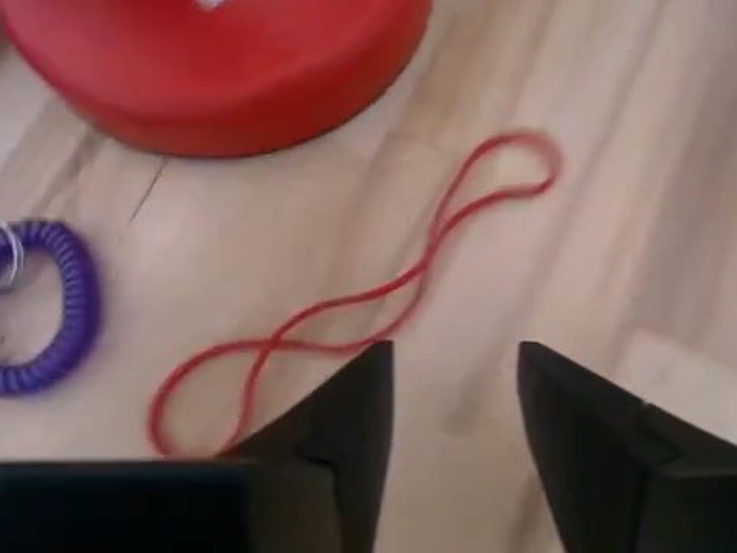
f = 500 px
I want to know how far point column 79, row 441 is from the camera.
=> Around 14.9 cm.
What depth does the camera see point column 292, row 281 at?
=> Around 15.7 cm.
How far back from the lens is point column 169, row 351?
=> Around 15.5 cm.
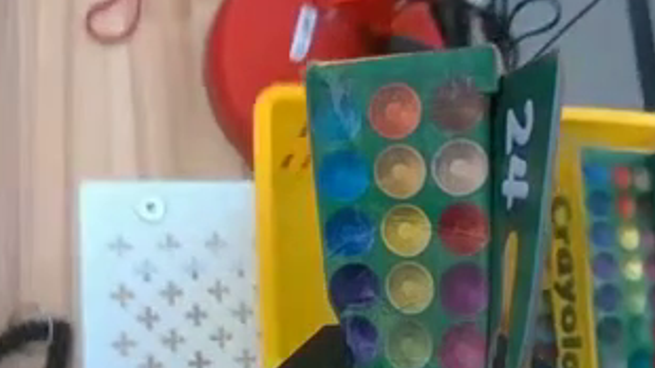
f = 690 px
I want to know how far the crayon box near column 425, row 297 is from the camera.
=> Around 9.0 cm.
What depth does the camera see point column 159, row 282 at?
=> Around 23.1 cm.
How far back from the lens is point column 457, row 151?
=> Around 9.2 cm.
